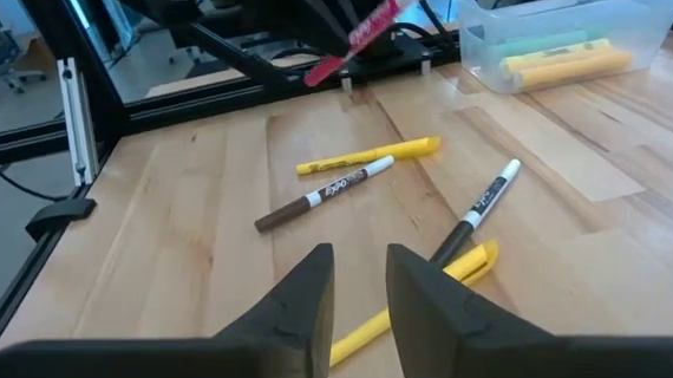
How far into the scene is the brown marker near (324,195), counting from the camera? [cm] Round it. 32 cm.
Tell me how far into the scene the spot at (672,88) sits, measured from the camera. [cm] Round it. 38 cm.
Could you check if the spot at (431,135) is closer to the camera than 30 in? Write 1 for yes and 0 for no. 1
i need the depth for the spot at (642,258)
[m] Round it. 0.23 m.
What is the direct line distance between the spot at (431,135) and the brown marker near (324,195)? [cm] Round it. 14 cm.
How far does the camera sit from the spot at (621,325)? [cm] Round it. 20 cm.
